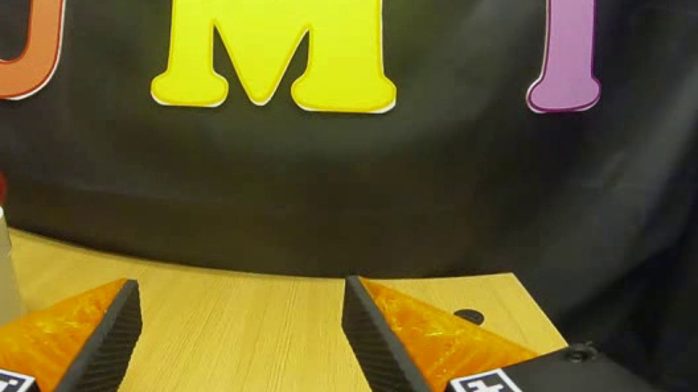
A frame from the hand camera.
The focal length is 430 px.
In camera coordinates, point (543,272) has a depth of 0.765 m.
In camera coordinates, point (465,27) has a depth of 0.544 m.
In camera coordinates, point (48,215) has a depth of 0.640 m.
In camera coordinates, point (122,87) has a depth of 0.557 m.
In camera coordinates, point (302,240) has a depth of 0.686 m.
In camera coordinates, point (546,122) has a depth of 0.613 m.
